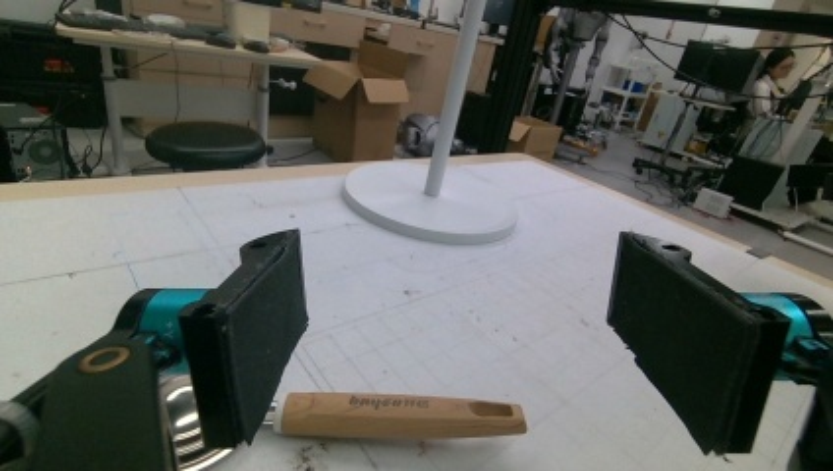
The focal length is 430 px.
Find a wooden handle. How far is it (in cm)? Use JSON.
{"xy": [323, 415], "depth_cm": 20.5}
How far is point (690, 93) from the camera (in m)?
3.675
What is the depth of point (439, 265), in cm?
38.7
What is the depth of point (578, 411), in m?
0.260
